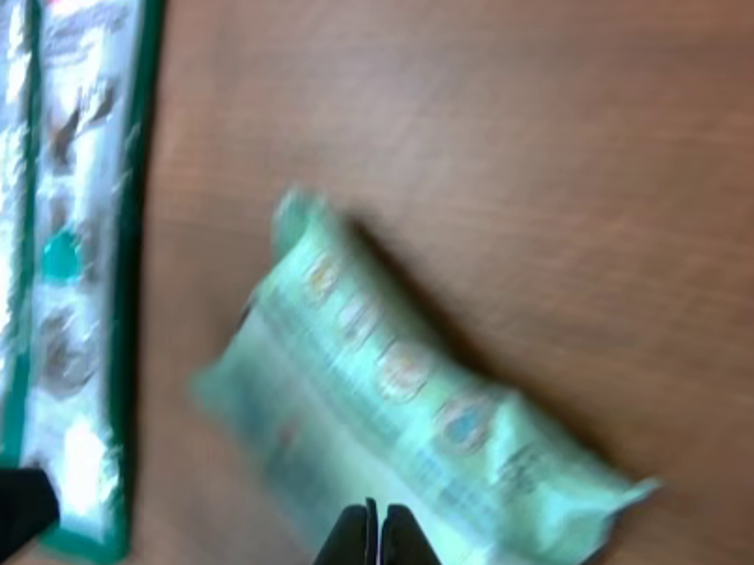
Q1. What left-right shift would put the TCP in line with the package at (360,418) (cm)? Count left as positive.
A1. 0.5

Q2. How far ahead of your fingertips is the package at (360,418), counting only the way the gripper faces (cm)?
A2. 5.9

